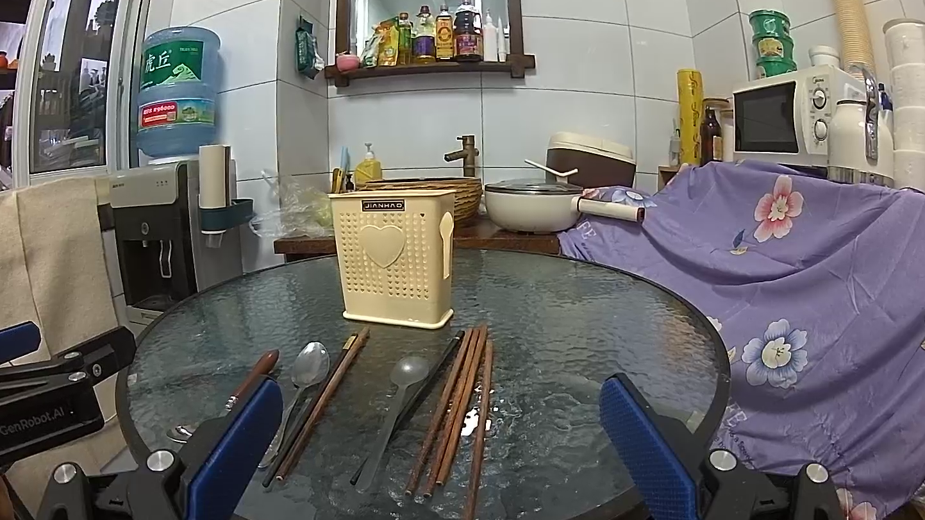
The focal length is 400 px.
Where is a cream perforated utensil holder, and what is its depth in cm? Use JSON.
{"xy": [395, 258], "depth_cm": 44.7}
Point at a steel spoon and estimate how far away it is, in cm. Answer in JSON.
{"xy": [309, 365], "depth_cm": 33.6}
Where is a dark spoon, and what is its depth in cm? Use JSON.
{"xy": [397, 410], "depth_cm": 29.6}
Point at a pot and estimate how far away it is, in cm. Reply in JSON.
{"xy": [532, 206], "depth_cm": 98.6}
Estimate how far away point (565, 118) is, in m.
1.339
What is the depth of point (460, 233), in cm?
106.7
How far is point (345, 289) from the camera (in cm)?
48.5
